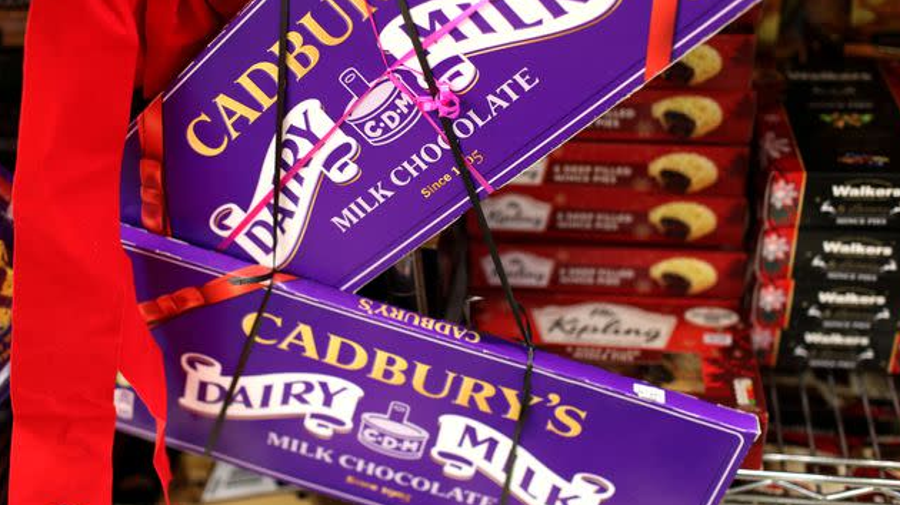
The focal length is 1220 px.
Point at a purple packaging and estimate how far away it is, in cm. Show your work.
Pixel: (430, 415)
Endpoints: (156, 335), (716, 501)
Apparent size = √((716 − 156)² + (501 − 335)²) = 584 px
Physical size ≈ 33.6 cm
Depth = focal length × physical size ÷ apparent size = 1220 × 33.6 ÷ 584 = 70.2 cm
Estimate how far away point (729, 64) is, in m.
0.731
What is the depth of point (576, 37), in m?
0.588
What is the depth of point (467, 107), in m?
0.613
